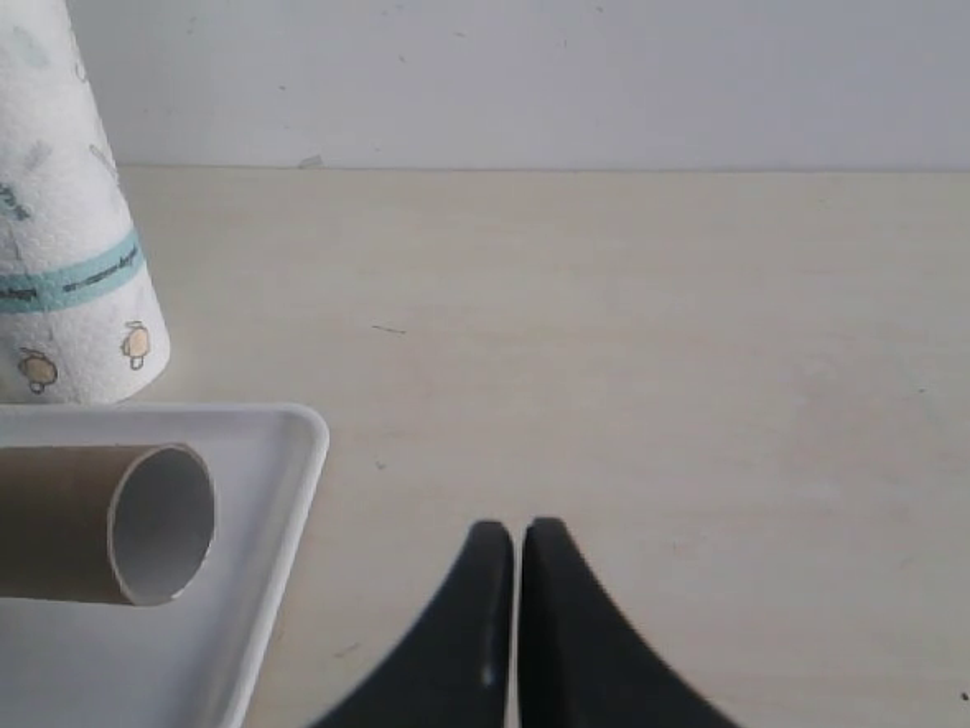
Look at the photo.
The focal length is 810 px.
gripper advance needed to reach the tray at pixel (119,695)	13.1 cm.
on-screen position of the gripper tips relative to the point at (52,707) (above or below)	Above.
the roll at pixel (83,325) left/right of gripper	Left.
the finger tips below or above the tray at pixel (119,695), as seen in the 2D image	Above.
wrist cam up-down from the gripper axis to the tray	14.0 cm down.
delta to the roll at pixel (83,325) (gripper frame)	21.0 cm left, 5.0 cm down, 27.9 cm forward.
